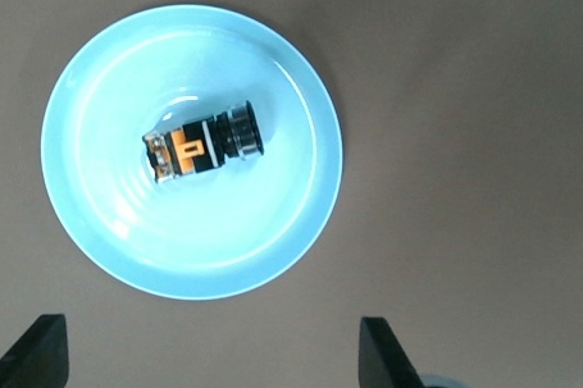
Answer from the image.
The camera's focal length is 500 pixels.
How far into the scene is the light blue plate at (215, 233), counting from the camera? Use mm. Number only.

328

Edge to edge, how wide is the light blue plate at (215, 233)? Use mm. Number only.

185

